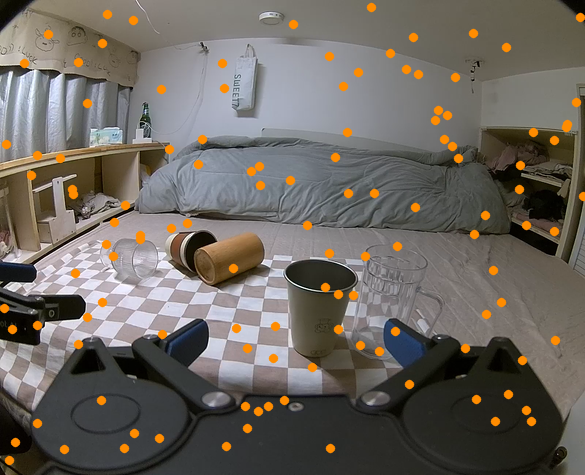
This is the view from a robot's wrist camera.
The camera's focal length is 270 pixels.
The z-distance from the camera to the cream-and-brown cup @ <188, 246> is 46.3cm.
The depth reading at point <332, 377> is 28.7cm.
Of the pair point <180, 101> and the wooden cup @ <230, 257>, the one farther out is point <180, 101>.
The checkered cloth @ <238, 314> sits 38.6cm from the camera.
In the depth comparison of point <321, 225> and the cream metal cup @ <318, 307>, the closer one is the cream metal cup @ <318, 307>.
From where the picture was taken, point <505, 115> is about 109.4cm away.
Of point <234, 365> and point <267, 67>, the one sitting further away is point <267, 67>.
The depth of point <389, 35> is 100.1cm.
